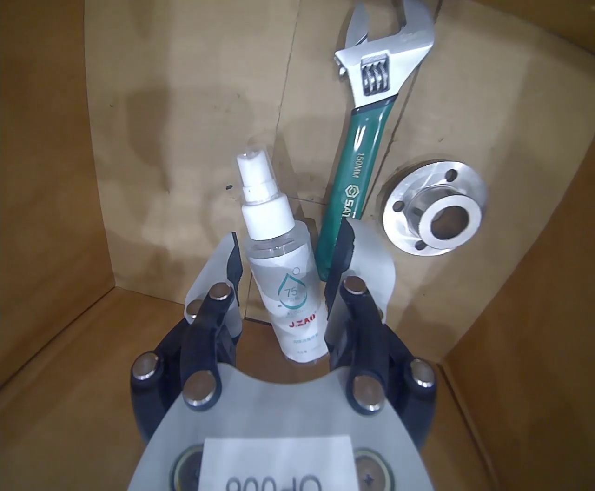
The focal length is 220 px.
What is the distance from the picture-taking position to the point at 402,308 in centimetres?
16.3

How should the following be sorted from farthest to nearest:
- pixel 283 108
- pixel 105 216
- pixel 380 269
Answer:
pixel 105 216 → pixel 283 108 → pixel 380 269

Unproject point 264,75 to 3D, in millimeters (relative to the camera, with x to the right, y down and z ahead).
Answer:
(-14, -85, 114)

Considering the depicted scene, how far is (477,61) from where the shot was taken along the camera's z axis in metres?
0.10

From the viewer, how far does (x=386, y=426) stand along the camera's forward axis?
0.05 metres

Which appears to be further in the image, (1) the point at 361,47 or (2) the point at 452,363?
(2) the point at 452,363

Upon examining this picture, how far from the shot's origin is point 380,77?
10.5 centimetres

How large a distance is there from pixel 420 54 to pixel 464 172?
6.5 centimetres

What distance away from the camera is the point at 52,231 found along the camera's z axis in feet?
0.46

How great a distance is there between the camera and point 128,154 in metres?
0.14

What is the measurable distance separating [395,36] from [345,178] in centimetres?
7.1

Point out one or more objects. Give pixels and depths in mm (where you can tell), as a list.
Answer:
- clear spray bottle (283, 278)
- metal flange (433, 215)
- green-handled adjustable wrench (362, 153): 120 mm

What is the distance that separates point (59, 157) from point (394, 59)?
204 mm

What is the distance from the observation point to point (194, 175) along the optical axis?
0.448 feet

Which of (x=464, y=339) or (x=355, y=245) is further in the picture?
(x=464, y=339)

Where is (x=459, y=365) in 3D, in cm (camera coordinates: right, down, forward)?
(13.7, 10.6, 16.9)

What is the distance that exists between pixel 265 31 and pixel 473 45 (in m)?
0.10

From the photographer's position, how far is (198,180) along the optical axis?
0.450ft
